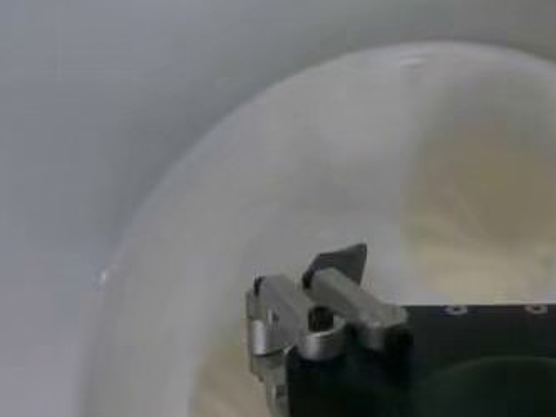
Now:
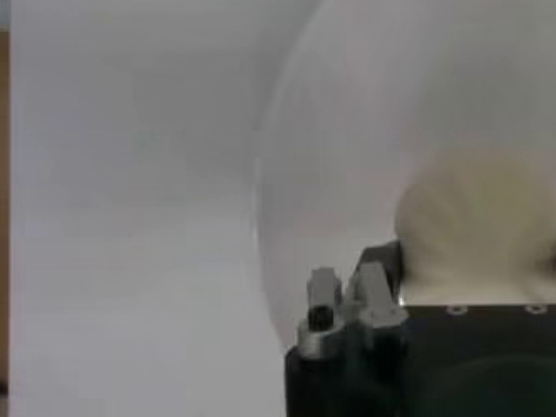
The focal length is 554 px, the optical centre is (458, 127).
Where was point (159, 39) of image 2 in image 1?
[12, 176]
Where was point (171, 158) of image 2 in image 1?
[7, 296]
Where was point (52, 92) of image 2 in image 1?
out of view
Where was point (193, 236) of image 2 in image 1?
[19, 378]
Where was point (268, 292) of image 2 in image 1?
out of view
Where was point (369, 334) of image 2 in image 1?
on the gripper
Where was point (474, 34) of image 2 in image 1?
[332, 194]
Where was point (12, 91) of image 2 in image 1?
out of view
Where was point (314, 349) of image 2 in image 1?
on the gripper
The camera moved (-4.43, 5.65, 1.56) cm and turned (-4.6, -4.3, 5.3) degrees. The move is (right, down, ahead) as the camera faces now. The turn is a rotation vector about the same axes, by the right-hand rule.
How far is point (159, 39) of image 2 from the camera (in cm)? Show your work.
In image 1: (12, 176)
Lens distortion: too large to triangulate
Depth ~ 23.6 cm
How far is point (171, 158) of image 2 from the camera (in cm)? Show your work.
In image 1: (7, 296)
Lens distortion: too large to triangulate
Depth ~ 23.9 cm
